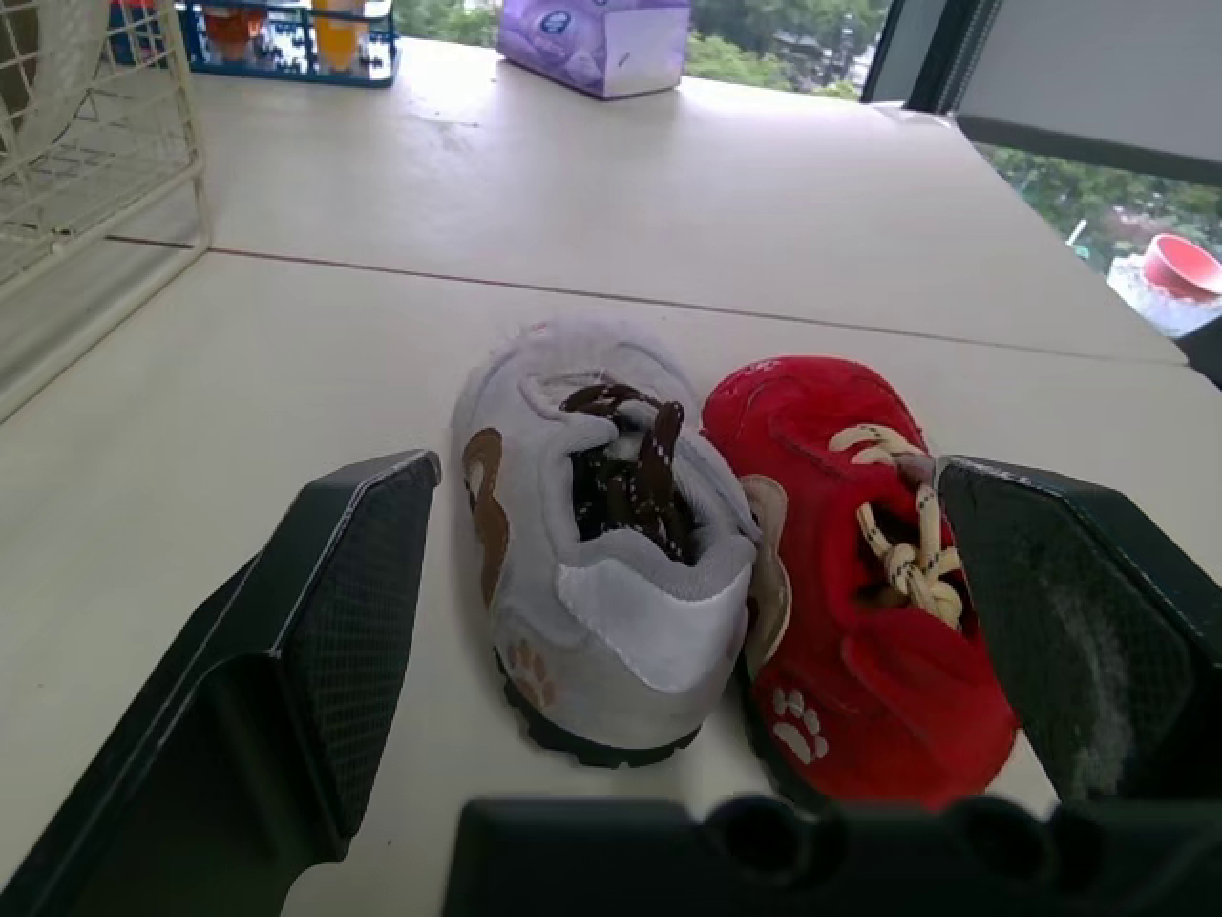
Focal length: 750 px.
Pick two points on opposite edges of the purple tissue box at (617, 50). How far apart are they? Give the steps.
True size ≈ 13.8 cm
Edge pixels: (497, 50), (684, 50)
Size in pixels = 684 - 497 = 187 px
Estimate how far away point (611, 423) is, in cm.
16.8
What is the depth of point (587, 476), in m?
0.167
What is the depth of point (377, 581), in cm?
7.8
